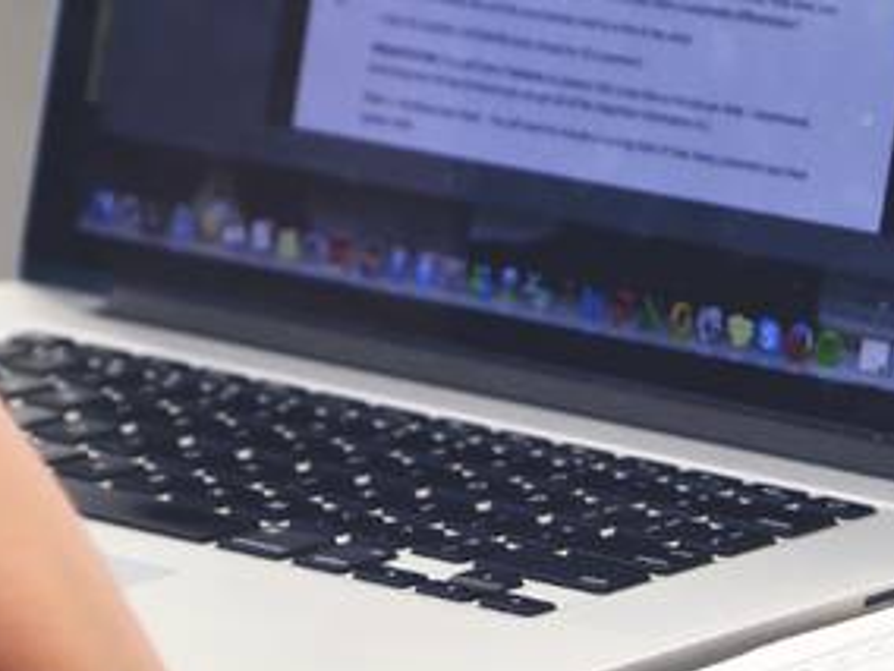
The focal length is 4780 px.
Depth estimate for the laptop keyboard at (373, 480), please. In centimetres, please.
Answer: Estimated at 130.7 centimetres.
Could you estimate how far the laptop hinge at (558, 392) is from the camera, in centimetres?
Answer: Estimated at 144.0 centimetres.
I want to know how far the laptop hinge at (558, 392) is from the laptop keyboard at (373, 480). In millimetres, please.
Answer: Estimated: 145 millimetres.
